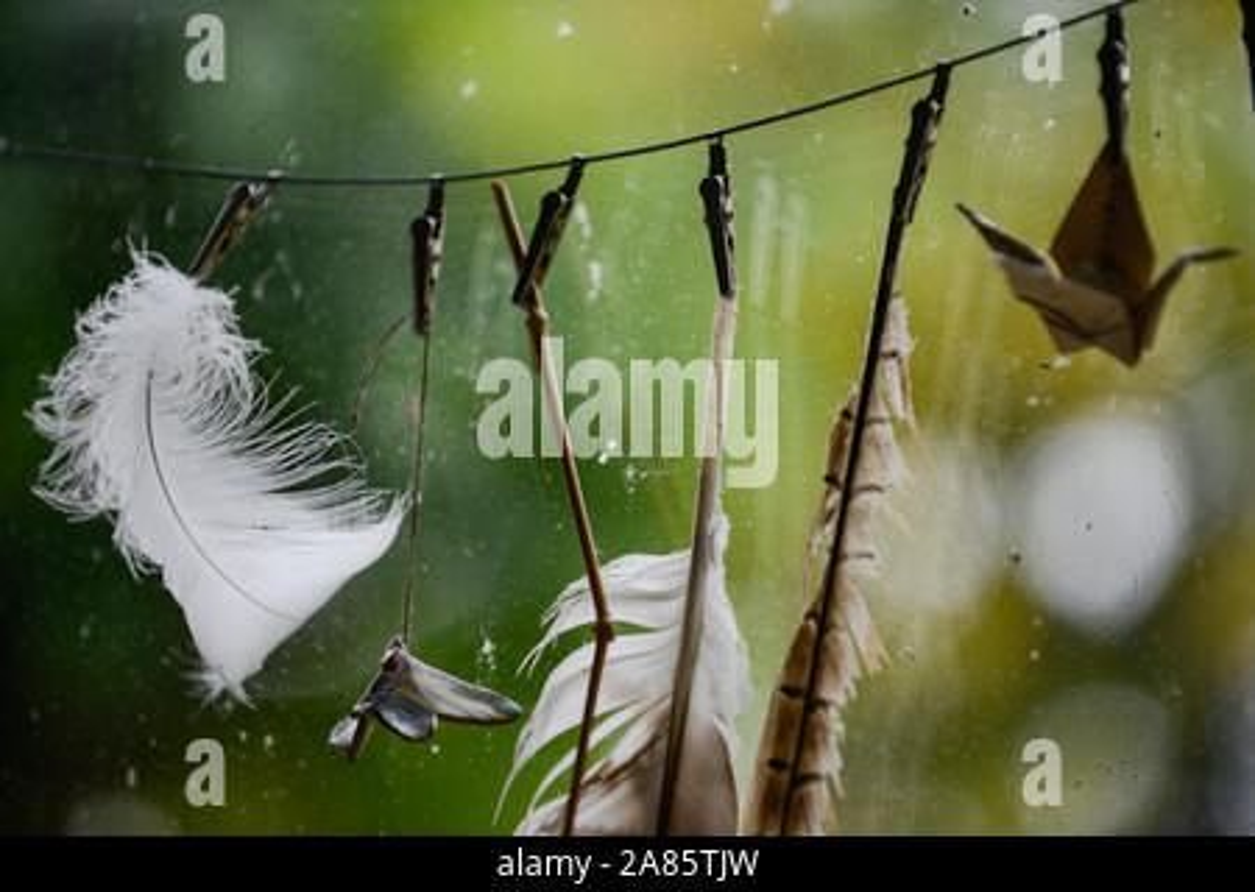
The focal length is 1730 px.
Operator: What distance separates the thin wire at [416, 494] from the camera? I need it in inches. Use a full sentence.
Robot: The thin wire at [416, 494] lies at roughly 15.3 in from the camera.
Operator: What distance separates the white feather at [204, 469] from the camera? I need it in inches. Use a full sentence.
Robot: The white feather at [204, 469] lies at roughly 15.1 in from the camera.
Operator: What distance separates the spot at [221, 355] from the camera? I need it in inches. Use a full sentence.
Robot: The spot at [221, 355] lies at roughly 15.3 in from the camera.
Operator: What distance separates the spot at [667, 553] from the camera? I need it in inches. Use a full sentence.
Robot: The spot at [667, 553] lies at roughly 15.2 in from the camera.
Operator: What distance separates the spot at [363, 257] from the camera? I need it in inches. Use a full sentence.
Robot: The spot at [363, 257] lies at roughly 15.7 in from the camera.
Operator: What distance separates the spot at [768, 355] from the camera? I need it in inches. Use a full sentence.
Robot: The spot at [768, 355] lies at roughly 15.2 in from the camera.
